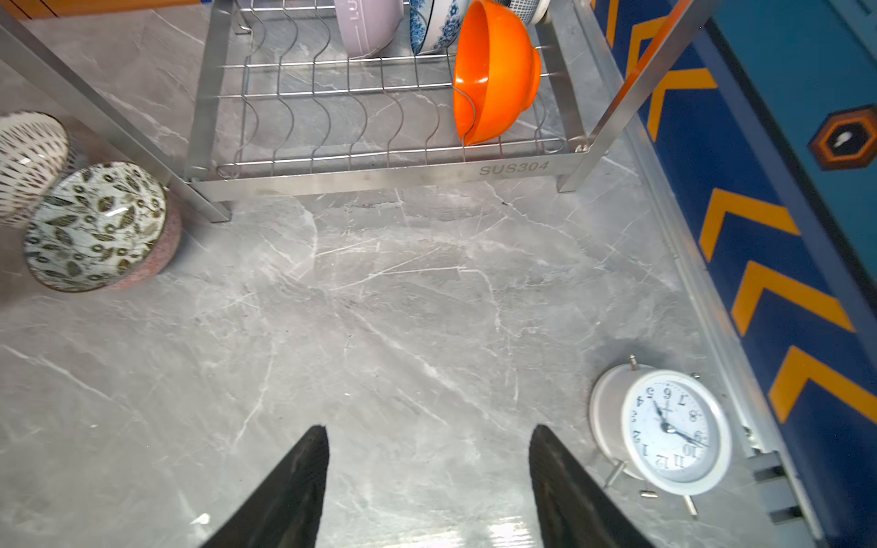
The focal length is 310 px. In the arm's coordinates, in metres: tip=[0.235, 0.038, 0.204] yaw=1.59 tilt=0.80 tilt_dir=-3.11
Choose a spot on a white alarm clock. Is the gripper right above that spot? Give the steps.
White alarm clock: pixel (674, 432)
Where the gripper would land: (432, 404)
Offset right in the picture ≈ 0.183 m
Offset up in the picture ≈ -0.014 m
Picture right, in the arm's axes = (cos(yaw), sin(yaw)) = (cos(1.59), sin(1.59)) = (-0.019, 1.000)
Picture up, in the arm's axes = (-sin(yaw), cos(yaw)) = (-1.000, -0.019)
Move = offset right × picture right + offset up × picture up = 0.183 × (-0.019, 1.000) + (-0.014) × (-1.000, -0.019) = (0.011, 0.183) m
Target = tip + move = (0.235, 0.038) + (0.011, 0.183) = (0.246, 0.221) m
Distance to move = √(0.011² + 0.183²) = 0.183 m
Lined up (within 0.02 m)? 0.183 ≥ 0.02, so no
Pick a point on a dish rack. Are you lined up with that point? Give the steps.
Dish rack: pixel (379, 176)
Where the gripper would land: (432, 404)
Offset right in the picture ≈ -0.049 m
Offset up in the picture ≈ 0.184 m
Picture right, in the arm's axes = (cos(yaw), sin(yaw)) = (cos(1.59), sin(1.59)) = (-0.019, 1.000)
Picture up, in the arm's axes = (-sin(yaw), cos(yaw)) = (-1.000, -0.019)
Move = offset right × picture right + offset up × picture up = -0.049 × (-0.019, 1.000) + 0.184 × (-1.000, -0.019) = (-0.183, -0.052) m
Target = tip + move = (0.235, 0.038) + (-0.183, -0.052) = (0.052, -0.014) m
Distance to move = √((-0.183)² + (-0.052)²) = 0.190 m
Lined up (within 0.02 m)? 0.190 ≥ 0.02, so no
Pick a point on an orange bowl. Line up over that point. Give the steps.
Orange bowl: pixel (498, 71)
Where the gripper would land: (432, 404)
Offset right in the picture ≈ 0.051 m
Offset up in the picture ≈ 0.234 m
Picture right, in the arm's axes = (cos(yaw), sin(yaw)) = (cos(1.59), sin(1.59)) = (-0.019, 1.000)
Picture up, in the arm's axes = (-sin(yaw), cos(yaw)) = (-1.000, -0.019)
Move = offset right × picture right + offset up × picture up = 0.051 × (-0.019, 1.000) + 0.234 × (-1.000, -0.019) = (-0.235, 0.047) m
Target = tip + move = (0.235, 0.038) + (-0.235, 0.047) = (0.000, 0.085) m
Distance to move = √((-0.235)² + 0.047²) = 0.240 m
Lined up already (within 0.02 m)? 0.240 ≥ 0.02, so no
